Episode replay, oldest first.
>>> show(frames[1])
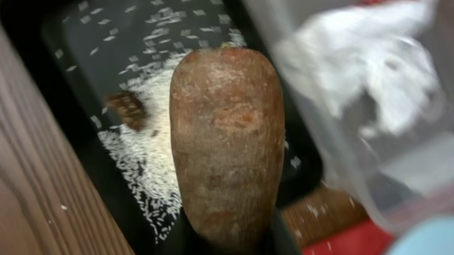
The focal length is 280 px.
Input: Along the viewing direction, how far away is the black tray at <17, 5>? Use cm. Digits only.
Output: 23.1
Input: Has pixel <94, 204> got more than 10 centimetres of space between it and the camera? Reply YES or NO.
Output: YES
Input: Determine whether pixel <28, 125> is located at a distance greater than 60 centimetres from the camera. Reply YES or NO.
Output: NO
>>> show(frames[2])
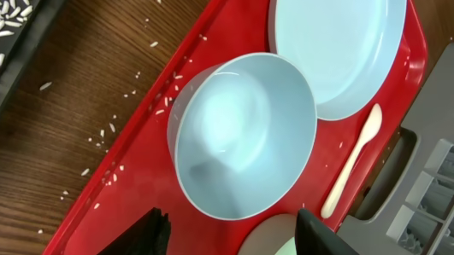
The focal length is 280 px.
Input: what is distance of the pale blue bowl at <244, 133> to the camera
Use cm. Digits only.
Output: 24.2
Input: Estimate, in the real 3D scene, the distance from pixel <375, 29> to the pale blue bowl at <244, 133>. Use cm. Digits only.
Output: 19.0
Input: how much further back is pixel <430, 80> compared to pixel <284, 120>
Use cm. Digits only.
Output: 16.6
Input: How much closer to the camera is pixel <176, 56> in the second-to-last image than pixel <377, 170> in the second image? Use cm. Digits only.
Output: 13.3
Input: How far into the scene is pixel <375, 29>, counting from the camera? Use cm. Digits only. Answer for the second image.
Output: 29.3
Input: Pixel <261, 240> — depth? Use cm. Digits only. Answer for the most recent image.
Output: 26.1
